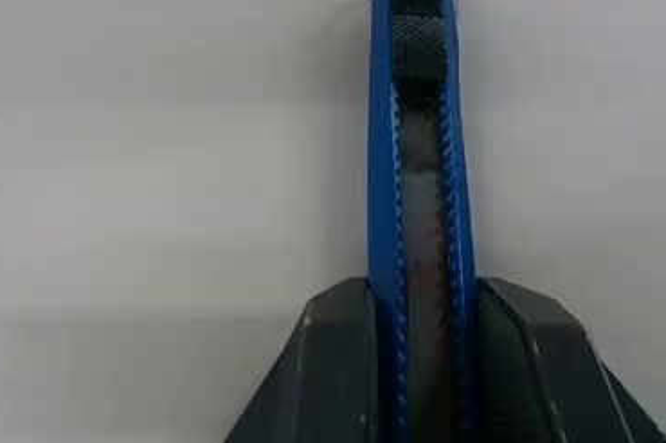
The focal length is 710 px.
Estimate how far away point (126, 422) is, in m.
0.095
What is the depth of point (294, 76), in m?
0.122
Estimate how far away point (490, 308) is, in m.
0.086
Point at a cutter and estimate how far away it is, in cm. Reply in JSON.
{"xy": [420, 182], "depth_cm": 10.0}
